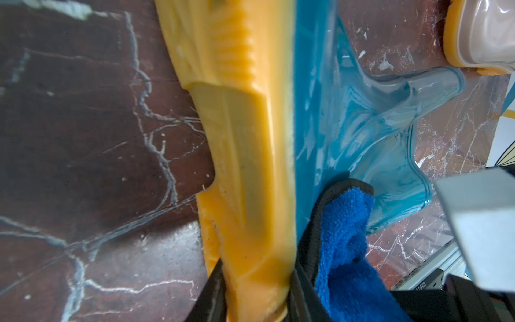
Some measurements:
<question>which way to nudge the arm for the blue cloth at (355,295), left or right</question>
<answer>Right.</answer>
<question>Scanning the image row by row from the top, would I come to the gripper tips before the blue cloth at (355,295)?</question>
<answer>Yes.</answer>
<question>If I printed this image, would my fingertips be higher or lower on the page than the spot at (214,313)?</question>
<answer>Higher.</answer>
